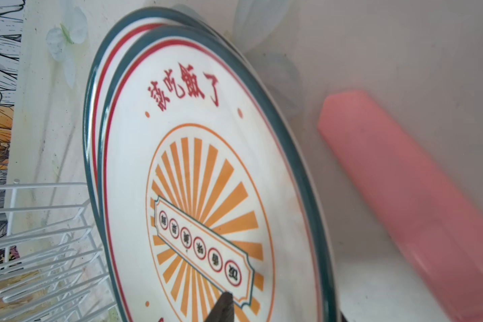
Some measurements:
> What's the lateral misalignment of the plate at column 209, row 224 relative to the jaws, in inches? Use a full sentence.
The horizontal offset in the image from the tool tip to the plate at column 209, row 224 is 1.3 inches to the left.
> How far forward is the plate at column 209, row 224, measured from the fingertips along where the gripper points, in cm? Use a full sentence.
Along where the gripper points, the separation between its tips and the plate at column 209, row 224 is 3.8 centimetres.
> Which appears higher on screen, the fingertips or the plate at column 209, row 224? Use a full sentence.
In the camera image, the plate at column 209, row 224 appears higher than the fingertips.
